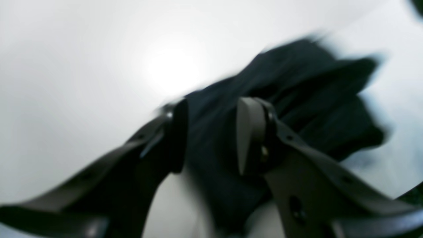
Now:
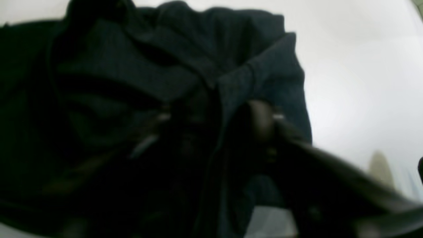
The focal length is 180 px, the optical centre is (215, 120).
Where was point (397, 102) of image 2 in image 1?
[383, 77]
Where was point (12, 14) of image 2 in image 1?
[72, 142]
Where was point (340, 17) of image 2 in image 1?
[298, 27]
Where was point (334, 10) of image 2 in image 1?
[291, 24]
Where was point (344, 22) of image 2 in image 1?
[304, 29]
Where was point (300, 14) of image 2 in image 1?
[260, 44]
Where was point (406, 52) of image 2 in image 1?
[380, 23]
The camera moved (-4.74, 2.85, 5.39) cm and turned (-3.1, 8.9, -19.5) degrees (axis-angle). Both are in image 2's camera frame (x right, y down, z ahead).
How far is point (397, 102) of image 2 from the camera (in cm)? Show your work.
Same point in image 1: (383, 77)
Lens distortion: small
Corrected for the turn = (383, 77) rotated by (3.1, -8.9, 19.5) degrees = (343, 120)
Shift in x = 343 - 397 = -54 px
Pixels from centre = 343 - 215 = 128 px
Depth = (focal length · move right - pixels from centre · move ahead) / shift = (180 · (-4.74) - 128 · 5.39) / (-54) = (-853.2 - 689.92) / (-54) = -1543.12 / (-54) = 28.6 cm
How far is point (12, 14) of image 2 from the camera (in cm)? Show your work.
Same point in image 1: (72, 142)
Lens distortion: too large to triangulate
Depth by eye ≈ 12.3 cm
